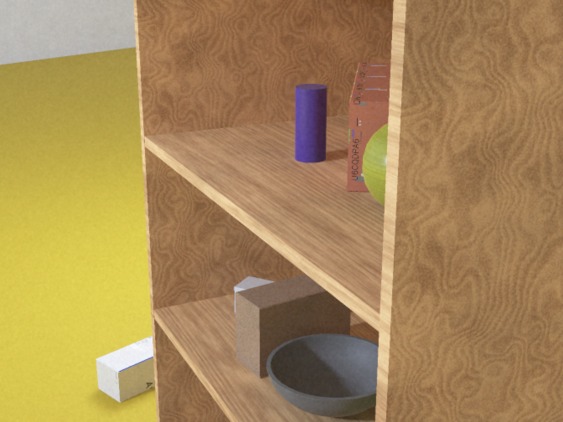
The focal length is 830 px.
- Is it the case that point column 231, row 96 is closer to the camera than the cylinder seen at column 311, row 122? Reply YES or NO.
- NO
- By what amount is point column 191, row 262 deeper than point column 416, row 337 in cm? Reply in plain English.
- Taking point column 416, row 337 as the reference, point column 191, row 262 is farther away by 37.5 centimetres.
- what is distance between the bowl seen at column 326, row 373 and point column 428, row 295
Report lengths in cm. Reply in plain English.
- The direct distance between the bowl seen at column 326, row 373 and point column 428, row 295 works out to 27.5 centimetres.
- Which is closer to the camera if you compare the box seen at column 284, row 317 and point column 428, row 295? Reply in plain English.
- Of the box seen at column 284, row 317 and point column 428, row 295, the camera is closer to point column 428, row 295.
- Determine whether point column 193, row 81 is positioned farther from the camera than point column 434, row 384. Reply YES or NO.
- YES
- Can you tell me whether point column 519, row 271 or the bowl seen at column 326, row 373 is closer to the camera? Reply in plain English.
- In this photo, of point column 519, row 271 and the bowl seen at column 326, row 373, the one closer to the camera is point column 519, row 271.
